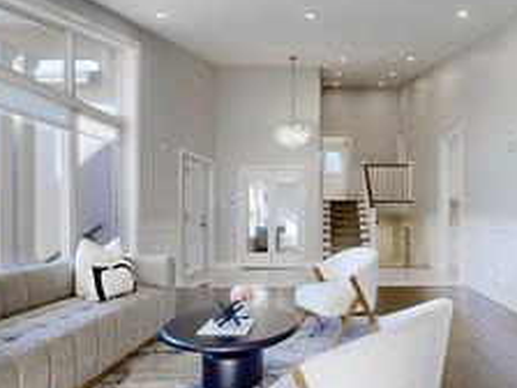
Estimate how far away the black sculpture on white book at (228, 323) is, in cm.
309.7
